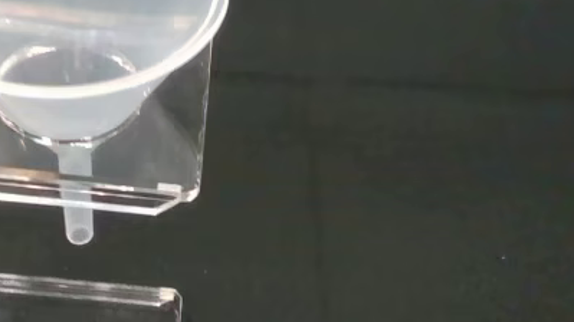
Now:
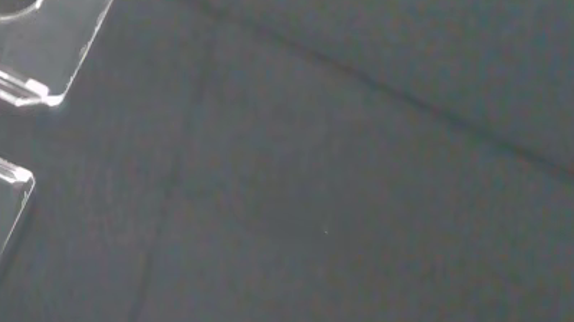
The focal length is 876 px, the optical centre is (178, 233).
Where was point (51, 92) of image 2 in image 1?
[184, 189]
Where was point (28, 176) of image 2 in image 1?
[172, 293]
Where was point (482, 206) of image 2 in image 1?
out of view
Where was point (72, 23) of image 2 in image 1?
[179, 115]
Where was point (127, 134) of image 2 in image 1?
[253, 219]
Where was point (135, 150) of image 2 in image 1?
[267, 231]
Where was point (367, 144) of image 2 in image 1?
[500, 141]
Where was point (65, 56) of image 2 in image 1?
[185, 149]
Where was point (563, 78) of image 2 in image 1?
out of view
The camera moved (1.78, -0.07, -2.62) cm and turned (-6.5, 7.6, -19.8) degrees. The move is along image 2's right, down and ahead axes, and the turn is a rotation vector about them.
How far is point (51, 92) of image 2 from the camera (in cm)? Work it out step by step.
Match in image 1: (184, 189)
Lens distortion: small
Without the rotation = (184, 189) rotated by (6.5, -7.6, 19.8) degrees = (101, 74)
Shift in x = 101 - 51 = 50 px
Pixels from centre = 101 - 178 = -77 px
Depth = (focal length × move right - pixels from centre × move ahead) / shift = (876 × 1.78 - (-77) × (-2.62)) / 50 = (1559.28 - 201.74) / 50 = 1357.54 / 50 = 27.2 cm
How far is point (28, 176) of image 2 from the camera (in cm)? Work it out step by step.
Match in image 1: (172, 293)
Lens distortion: small
Without the rotation = (172, 293) rotated by (6.5, -7.6, 19.8) degrees = (54, 170)
Shift in x = 54 - 28 = 26 px
Pixels from centre = 54 - 178 = -124 px
Depth = (focal length × move right - pixels from centre × move ahead) / shift = (876 × 1.78 - (-124) × (-2.62)) / 26 = (1559.28 - 324.88) / 26 = 1234.4 / 26 = 47.5 cm
